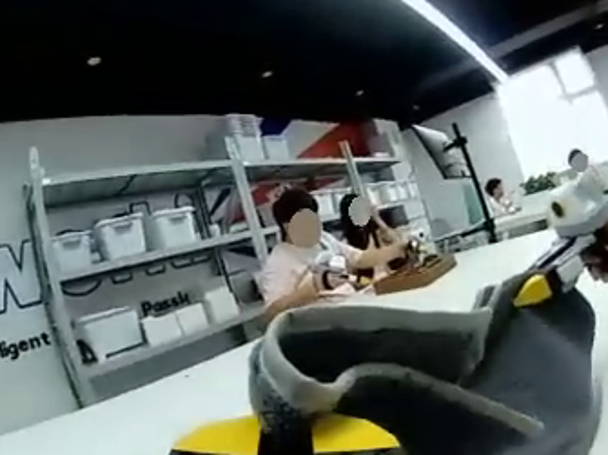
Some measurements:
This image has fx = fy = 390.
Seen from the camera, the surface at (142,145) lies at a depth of 10 ft.
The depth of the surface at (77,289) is 8 ft.
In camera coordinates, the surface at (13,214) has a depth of 7 ft.
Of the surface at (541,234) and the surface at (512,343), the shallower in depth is the surface at (512,343).
